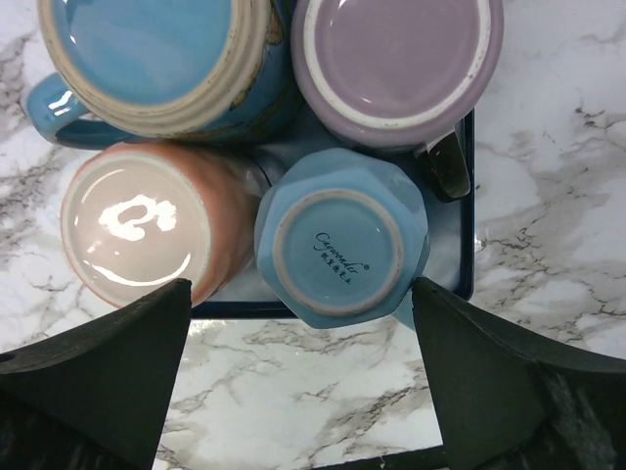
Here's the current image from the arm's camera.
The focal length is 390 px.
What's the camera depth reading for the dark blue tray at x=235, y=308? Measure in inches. 10.6
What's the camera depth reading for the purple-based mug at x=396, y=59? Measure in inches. 5.8
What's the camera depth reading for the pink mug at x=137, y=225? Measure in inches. 6.6
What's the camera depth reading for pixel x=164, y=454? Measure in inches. 12.1
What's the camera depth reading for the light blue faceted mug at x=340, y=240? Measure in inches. 5.5
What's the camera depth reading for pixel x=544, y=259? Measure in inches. 9.5
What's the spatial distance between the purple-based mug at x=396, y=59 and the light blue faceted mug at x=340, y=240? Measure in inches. 2.9
